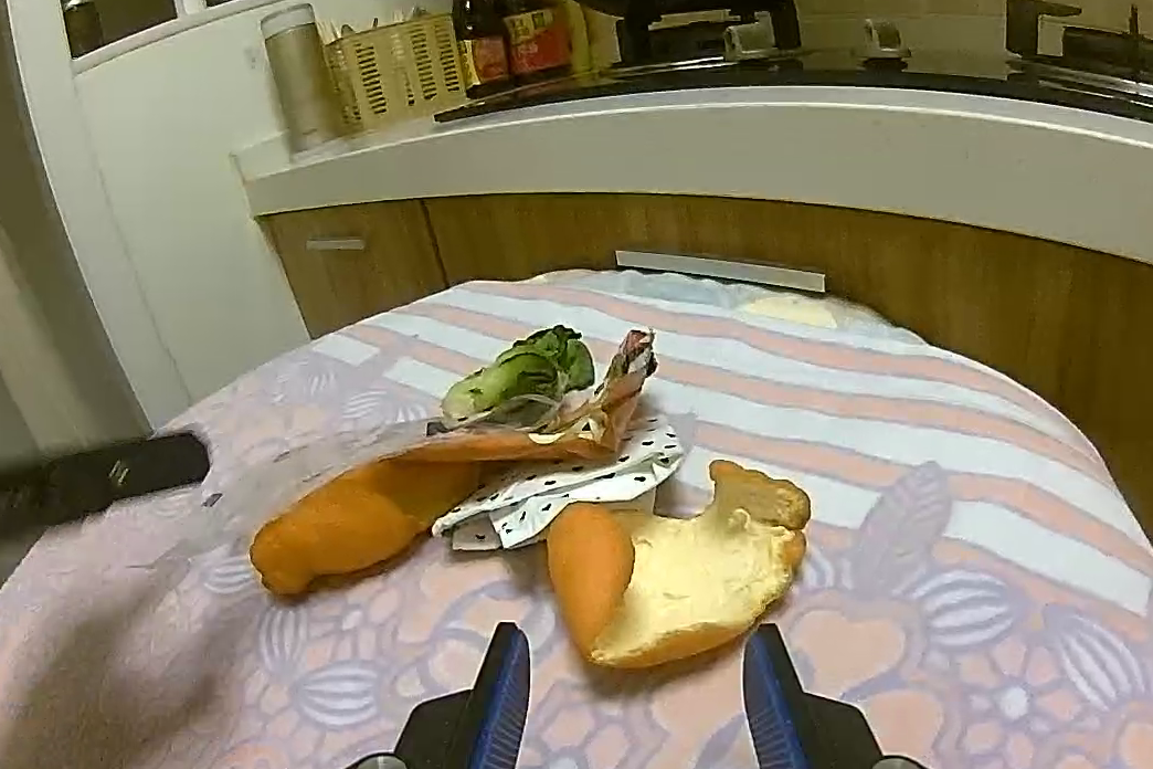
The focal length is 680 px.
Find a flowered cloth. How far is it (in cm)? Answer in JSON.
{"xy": [973, 703], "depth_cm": 15.1}
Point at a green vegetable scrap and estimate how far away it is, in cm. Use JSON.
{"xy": [521, 372], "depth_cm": 26.1}
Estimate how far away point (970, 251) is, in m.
0.278
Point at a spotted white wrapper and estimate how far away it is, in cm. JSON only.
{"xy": [577, 483], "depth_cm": 20.7}
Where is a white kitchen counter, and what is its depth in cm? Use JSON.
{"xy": [863, 140], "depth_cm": 26.9}
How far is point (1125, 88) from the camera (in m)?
0.310
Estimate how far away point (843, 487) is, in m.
0.223
